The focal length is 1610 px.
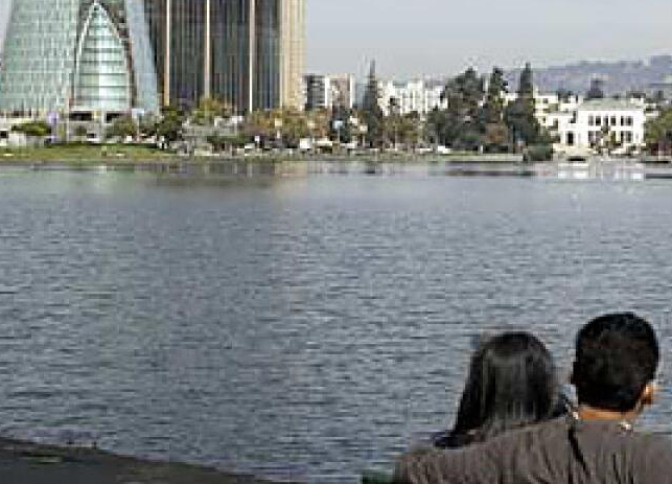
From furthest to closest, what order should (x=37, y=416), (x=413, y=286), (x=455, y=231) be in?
(x=455, y=231)
(x=413, y=286)
(x=37, y=416)

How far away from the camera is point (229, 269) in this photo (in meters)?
42.2

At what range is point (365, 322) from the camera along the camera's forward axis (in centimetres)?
2956

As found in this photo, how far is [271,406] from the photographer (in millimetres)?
19659

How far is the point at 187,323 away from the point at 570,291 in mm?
12061

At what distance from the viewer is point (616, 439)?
4.62 meters

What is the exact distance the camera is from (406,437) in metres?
17.7

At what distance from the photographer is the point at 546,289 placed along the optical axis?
3846cm

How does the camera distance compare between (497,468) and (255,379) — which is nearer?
(497,468)

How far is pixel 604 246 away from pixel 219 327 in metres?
28.7

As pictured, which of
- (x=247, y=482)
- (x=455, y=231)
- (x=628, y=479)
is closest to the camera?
(x=628, y=479)

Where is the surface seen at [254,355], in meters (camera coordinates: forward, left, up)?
(24.65, 1.23, -1.73)

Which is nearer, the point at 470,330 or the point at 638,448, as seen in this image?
the point at 638,448

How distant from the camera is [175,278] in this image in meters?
38.9

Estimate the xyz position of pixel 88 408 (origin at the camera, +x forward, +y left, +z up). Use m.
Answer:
(19.49, 2.95, -1.98)

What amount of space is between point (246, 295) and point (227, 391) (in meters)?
14.2

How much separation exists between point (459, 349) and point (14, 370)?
722 cm

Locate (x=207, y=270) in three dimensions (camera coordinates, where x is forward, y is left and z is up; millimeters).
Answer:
(41763, 3300, -723)

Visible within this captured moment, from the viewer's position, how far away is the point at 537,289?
3841cm

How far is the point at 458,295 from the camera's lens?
118 feet

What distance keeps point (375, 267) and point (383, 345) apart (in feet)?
57.0

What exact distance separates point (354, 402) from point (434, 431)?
237cm

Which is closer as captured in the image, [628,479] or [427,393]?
[628,479]
